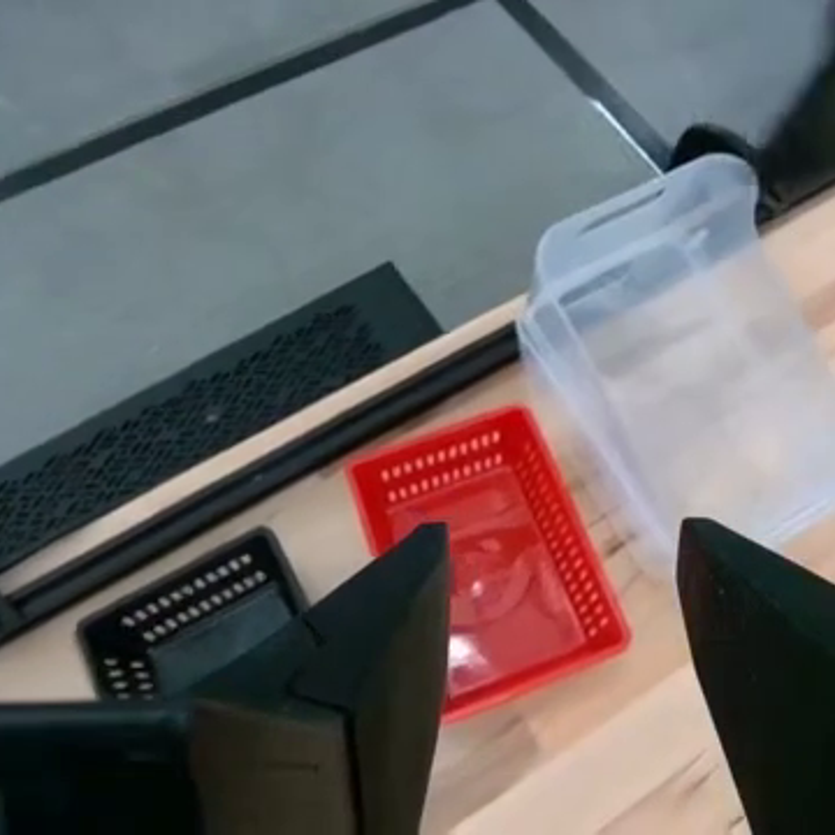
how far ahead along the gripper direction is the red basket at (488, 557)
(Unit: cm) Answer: 31 cm
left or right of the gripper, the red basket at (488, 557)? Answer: Left
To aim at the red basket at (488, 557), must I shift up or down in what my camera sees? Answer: Down
